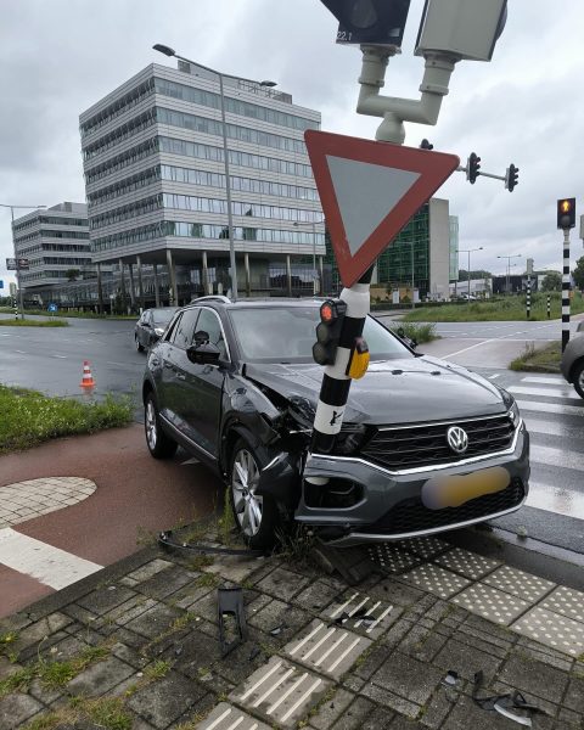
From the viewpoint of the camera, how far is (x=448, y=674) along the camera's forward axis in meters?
2.54

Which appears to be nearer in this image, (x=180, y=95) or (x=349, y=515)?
(x=349, y=515)

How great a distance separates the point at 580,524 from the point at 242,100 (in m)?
69.6

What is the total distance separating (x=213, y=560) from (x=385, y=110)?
278 cm

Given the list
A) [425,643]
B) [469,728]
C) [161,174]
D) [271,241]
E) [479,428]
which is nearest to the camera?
[469,728]

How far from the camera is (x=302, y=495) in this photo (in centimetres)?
334

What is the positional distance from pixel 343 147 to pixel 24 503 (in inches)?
164

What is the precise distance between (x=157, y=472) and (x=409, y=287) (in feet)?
251

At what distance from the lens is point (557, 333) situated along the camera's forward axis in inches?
766

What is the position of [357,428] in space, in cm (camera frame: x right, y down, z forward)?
(37, 36, 329)

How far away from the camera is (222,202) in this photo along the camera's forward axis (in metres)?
65.6

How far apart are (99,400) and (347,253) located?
27.4ft

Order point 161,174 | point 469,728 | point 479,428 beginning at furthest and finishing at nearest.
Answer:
point 161,174 > point 479,428 > point 469,728

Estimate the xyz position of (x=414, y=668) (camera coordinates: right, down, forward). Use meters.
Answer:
(0.55, 1.36, 2.59)

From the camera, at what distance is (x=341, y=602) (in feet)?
10.3

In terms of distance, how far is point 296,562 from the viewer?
3.57 m

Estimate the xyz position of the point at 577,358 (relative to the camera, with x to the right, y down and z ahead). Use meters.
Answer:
(4.12, -0.10, 8.37)

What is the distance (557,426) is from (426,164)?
17.9ft

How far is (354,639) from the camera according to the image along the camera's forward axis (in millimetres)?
2814

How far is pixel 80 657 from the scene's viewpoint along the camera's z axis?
2.76 meters

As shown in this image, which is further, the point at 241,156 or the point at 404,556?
the point at 241,156

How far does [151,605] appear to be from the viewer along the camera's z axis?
3.20 m

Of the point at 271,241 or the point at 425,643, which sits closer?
the point at 425,643
